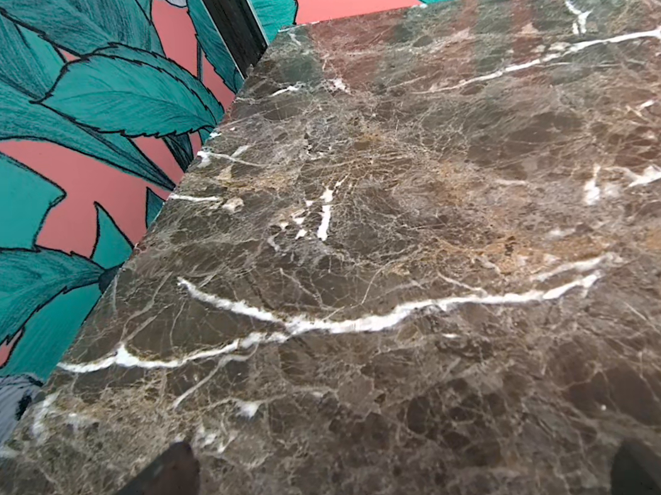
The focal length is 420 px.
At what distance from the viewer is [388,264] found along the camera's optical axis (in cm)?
22.0

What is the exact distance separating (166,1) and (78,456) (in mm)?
350

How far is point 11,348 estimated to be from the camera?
307 mm

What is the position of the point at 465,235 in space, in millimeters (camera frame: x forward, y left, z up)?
(212, -71, 6)

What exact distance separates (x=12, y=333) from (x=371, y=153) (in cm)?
24.9

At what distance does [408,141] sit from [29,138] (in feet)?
0.81

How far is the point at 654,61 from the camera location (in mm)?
234

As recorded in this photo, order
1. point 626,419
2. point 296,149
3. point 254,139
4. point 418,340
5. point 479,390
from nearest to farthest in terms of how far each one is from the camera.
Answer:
point 626,419 < point 479,390 < point 418,340 < point 296,149 < point 254,139

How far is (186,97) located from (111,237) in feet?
0.48

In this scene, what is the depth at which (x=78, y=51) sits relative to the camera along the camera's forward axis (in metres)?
0.33

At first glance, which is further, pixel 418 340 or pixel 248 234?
pixel 248 234

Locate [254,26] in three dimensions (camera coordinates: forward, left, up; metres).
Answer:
(0.462, 0.078, 0.222)

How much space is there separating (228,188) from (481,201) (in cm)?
17.6

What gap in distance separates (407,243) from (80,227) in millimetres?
248

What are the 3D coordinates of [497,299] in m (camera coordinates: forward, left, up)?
(0.186, -0.077, -0.022)

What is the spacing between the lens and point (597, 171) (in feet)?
0.67

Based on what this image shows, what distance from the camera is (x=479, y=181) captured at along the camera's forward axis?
0.23 metres

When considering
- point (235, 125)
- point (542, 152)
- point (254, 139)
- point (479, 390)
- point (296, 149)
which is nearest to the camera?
point (479, 390)

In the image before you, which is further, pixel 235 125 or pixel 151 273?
pixel 235 125

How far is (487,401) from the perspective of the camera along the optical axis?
0.534 ft

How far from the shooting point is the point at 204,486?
19.0 centimetres

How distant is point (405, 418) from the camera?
172 mm

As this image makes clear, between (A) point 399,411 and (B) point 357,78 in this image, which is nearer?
(A) point 399,411
